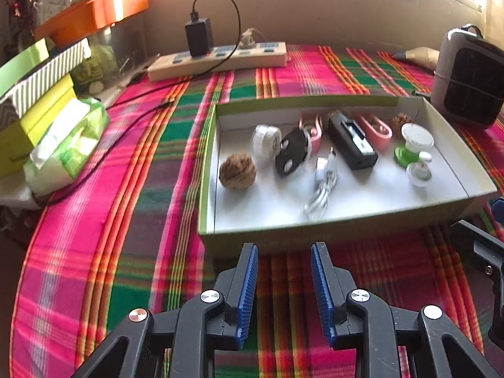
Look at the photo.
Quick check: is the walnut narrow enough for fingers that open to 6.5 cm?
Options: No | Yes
Yes

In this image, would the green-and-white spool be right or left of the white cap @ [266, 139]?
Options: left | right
right

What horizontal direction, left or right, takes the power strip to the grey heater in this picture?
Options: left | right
right

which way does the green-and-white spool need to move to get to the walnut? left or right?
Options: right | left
left

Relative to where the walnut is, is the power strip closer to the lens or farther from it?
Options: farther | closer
farther

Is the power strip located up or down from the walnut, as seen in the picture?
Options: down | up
up

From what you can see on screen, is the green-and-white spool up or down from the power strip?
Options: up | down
down

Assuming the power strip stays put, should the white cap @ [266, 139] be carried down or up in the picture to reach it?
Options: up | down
up

